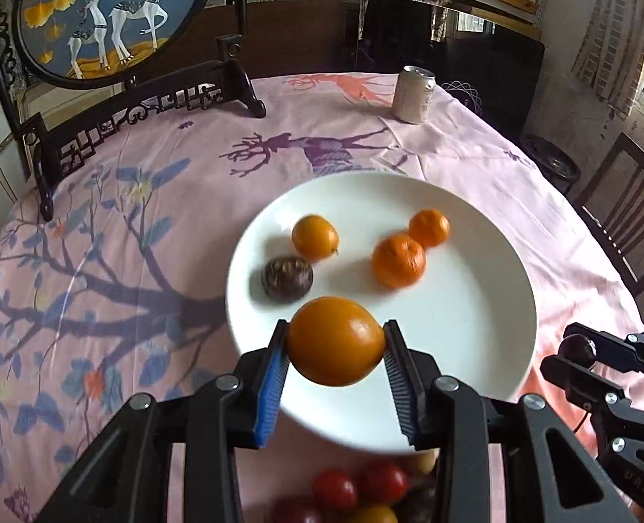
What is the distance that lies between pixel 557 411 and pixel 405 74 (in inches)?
19.27

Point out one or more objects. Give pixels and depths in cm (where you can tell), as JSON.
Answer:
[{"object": "orange fruit", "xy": [334, 340], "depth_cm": 10.3}, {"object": "wooden chair", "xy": [636, 219]}, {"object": "white plate", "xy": [472, 311], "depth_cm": 23.4}]

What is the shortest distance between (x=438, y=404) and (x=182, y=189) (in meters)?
0.331

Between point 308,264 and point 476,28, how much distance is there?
131.4 cm

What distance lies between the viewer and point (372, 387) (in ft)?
0.645

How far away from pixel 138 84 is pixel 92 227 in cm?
22.7

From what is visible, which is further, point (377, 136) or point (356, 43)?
point (356, 43)

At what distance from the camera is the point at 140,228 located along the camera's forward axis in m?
0.279

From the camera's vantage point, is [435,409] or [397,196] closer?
[435,409]

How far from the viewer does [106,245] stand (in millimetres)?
264

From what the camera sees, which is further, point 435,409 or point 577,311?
point 577,311

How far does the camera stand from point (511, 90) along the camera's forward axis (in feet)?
3.411

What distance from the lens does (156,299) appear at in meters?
0.232

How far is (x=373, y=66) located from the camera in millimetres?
955

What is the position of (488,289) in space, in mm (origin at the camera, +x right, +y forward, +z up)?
(152, 244, -27)

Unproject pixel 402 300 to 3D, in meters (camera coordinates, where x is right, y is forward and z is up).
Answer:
(0.066, 0.239, -0.033)

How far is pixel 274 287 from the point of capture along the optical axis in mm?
219

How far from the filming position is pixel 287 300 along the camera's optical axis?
0.738ft
